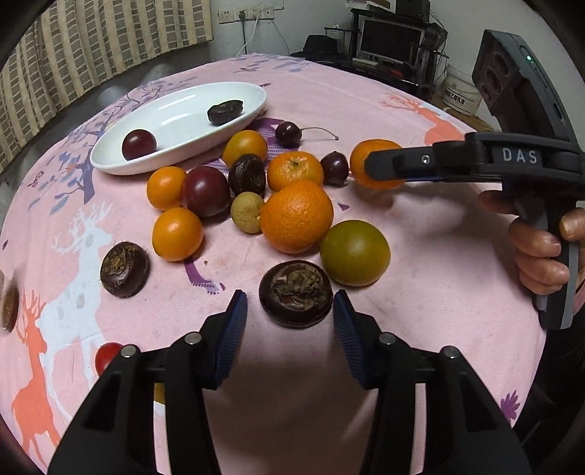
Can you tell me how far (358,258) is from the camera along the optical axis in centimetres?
11.1

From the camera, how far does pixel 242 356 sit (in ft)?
0.355

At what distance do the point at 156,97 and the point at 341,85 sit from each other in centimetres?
41.2

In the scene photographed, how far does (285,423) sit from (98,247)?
204 millimetres

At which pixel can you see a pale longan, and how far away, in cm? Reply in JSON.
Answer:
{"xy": [247, 212], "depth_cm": 14.3}

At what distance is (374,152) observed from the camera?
0.412 ft

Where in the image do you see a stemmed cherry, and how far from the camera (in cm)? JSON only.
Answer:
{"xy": [288, 134], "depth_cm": 20.5}

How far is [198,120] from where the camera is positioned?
0.885ft

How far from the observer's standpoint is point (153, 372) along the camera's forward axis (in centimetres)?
6.1

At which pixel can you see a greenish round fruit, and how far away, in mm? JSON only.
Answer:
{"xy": [355, 253], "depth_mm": 111}

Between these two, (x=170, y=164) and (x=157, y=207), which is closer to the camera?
(x=157, y=207)

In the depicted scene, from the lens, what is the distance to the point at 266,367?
0.105m

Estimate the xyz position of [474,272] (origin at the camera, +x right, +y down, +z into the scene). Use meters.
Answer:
(0.139, 0.024, 0.125)

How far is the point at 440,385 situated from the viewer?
0.165ft

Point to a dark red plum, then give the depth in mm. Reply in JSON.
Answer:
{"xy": [139, 144], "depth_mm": 185}

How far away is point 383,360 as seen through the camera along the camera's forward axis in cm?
6.8

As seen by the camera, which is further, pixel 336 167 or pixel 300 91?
pixel 300 91

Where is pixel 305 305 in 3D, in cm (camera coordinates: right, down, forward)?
(0.8, 3.1, 10.6)

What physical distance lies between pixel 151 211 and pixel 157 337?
0.114 meters

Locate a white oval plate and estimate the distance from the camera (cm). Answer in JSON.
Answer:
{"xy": [110, 154], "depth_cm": 22.2}

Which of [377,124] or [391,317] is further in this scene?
[377,124]

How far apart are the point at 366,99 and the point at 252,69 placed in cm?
34.1

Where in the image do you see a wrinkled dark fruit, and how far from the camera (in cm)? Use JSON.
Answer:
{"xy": [225, 111], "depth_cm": 23.5}
